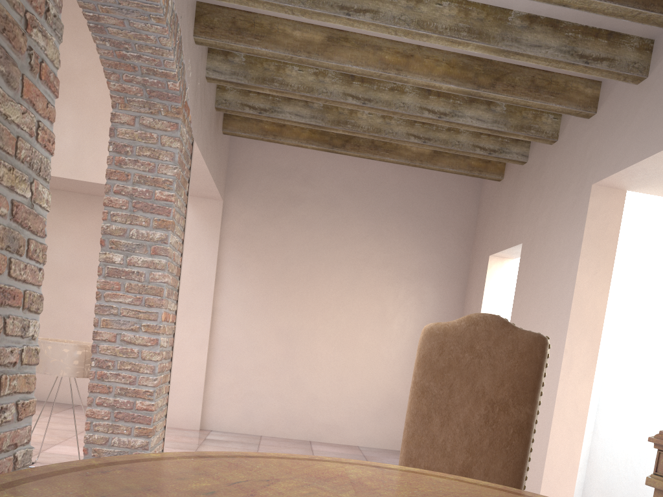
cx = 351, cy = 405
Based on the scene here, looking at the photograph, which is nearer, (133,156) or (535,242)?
(133,156)

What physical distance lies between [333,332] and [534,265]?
2.22 meters

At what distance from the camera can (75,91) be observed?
5.43 meters

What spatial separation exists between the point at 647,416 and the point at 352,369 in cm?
413

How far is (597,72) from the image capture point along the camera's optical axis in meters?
3.23

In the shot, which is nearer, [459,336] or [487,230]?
[459,336]

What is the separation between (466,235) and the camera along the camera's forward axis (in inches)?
236

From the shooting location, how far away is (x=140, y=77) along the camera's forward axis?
10.4ft

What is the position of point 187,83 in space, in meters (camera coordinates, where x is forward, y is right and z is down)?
(3.42, -0.96, -1.87)

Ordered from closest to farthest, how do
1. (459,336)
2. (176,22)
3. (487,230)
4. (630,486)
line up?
(459,336)
(176,22)
(487,230)
(630,486)

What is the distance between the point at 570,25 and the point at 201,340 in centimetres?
396

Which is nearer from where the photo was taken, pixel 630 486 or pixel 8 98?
pixel 8 98

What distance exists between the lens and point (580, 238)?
3.76 metres

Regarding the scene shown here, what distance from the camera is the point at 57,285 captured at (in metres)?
6.25

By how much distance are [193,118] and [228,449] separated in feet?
8.59

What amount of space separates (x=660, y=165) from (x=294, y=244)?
11.3 ft

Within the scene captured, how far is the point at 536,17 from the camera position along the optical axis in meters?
3.11

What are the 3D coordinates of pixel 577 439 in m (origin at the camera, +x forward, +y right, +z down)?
(3.89, 1.50, 0.23)

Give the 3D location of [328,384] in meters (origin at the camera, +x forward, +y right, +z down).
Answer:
(6.02, -0.23, -0.21)

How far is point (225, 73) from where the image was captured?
3961mm

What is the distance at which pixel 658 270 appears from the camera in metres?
7.67

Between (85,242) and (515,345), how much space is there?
5.61 meters

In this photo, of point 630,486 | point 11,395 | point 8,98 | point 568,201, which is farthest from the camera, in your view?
point 630,486
